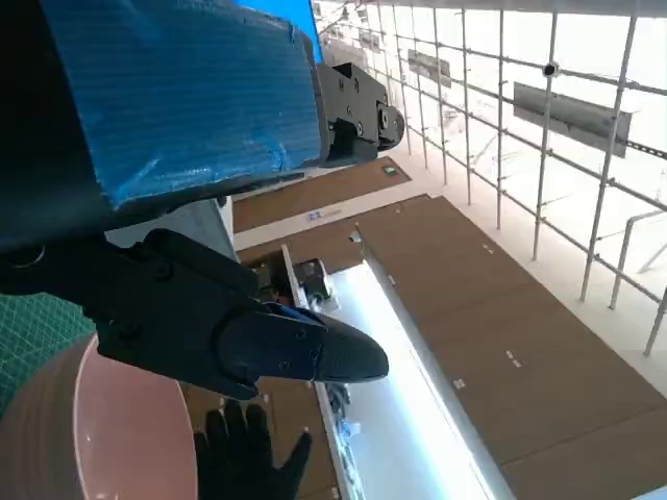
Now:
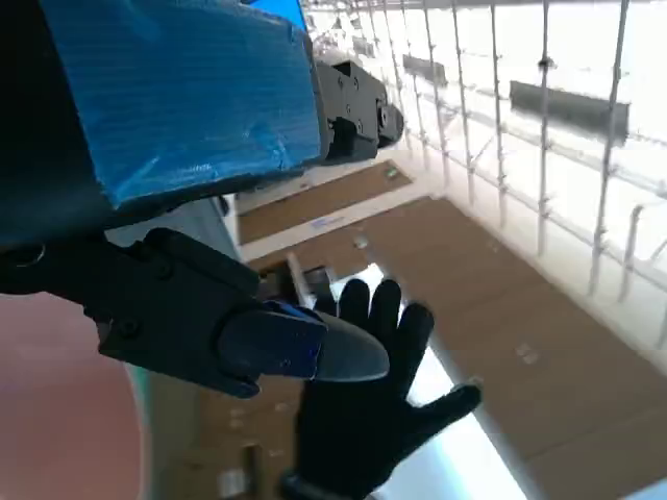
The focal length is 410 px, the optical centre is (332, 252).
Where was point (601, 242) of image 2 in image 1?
[596, 249]
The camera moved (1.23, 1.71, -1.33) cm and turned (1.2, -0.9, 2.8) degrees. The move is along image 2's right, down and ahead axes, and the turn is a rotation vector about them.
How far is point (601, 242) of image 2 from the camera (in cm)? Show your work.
In image 1: (596, 249)
Lens distortion: small
With the camera's turn undone = (596, 249) rotated by (-1.2, 0.9, -2.8) degrees = (605, 244)
Disparity in x = 605 − 601 = 4 px, too small to triangulate
Estimated depth ≈ 309.6 cm
